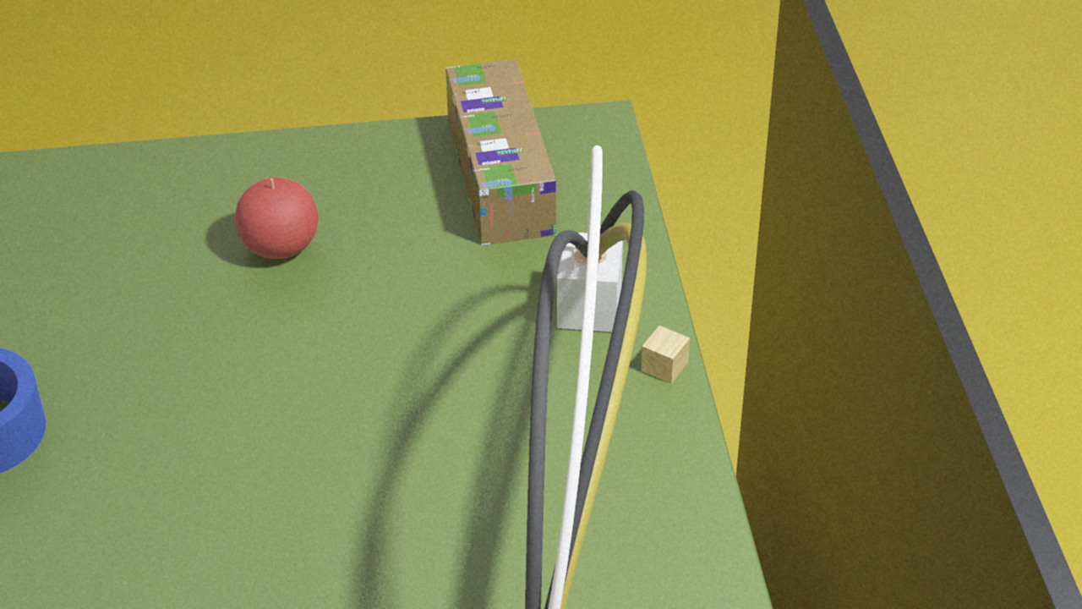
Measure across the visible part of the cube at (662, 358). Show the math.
Actual span ~ 4.0 cm
Edges: (655, 377), (674, 332)
Span in pixels = sqrt((674 - 655)**2 + (377 - 332)**2) = 49 px
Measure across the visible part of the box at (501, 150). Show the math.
Actual span ~ 8.2 cm
Edges: (459, 162), (542, 140)
Span in pixels = sqrt((542 - 459)**2 + (162 - 140)**2) = 86 px
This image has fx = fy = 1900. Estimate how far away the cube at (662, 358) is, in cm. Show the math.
Depth = focal length * actual span / span in pixels = 1900 * 4.0 / 49 = 155.1 cm
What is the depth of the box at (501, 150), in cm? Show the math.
Depth = focal length * actual span / span in pixels = 1900 * 8.2 / 86 = 181.2 cm
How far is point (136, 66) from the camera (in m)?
3.15
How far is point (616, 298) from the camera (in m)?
1.60
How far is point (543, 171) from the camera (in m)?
1.69
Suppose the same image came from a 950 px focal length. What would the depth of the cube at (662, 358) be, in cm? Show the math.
Depth = focal length * actual span / span in pixels = 950 * 4.0 / 49 = 77.6 cm
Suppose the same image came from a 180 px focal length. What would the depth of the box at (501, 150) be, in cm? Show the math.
Depth = focal length * actual span / span in pixels = 180 * 8.2 / 86 = 17.2 cm
